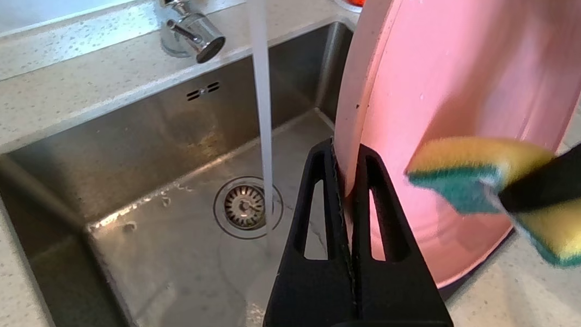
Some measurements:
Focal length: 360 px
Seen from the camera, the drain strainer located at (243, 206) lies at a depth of 25.6 in.
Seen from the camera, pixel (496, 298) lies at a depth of 13.6 in.
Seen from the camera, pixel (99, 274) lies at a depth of 20.8 in.
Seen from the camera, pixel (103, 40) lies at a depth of 18.8 in.
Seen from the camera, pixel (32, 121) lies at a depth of 16.4 in.
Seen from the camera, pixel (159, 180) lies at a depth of 24.4 in.
